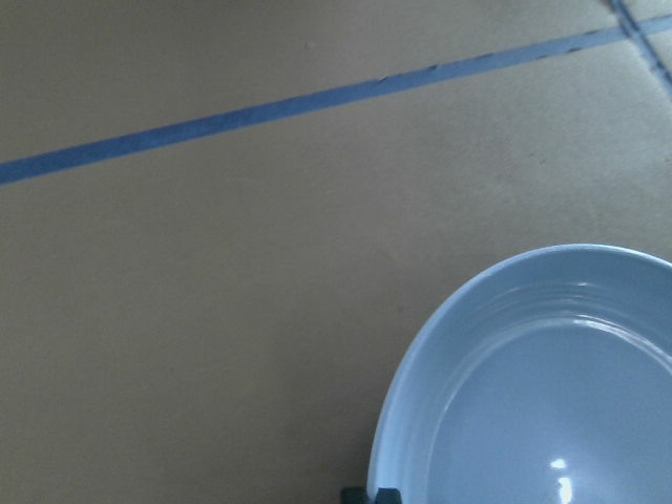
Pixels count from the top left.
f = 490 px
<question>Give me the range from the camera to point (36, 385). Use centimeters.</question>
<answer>Depth: 18.2 cm.</answer>
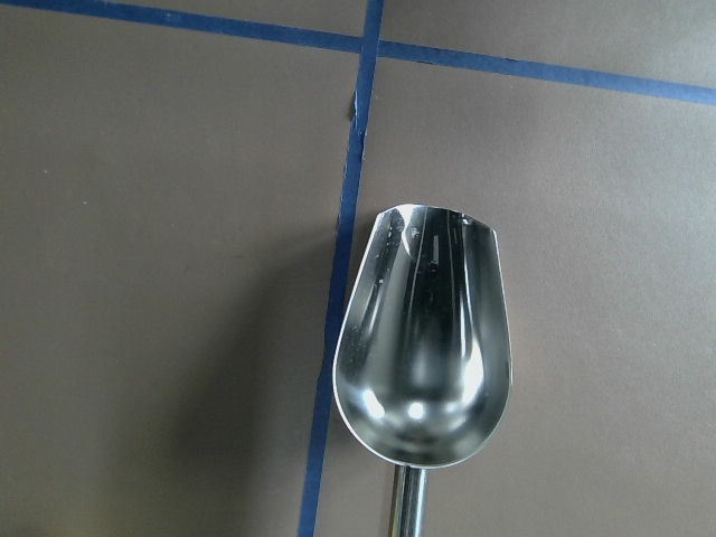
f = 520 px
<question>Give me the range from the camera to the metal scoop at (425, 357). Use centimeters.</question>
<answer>Depth: 29.5 cm.</answer>
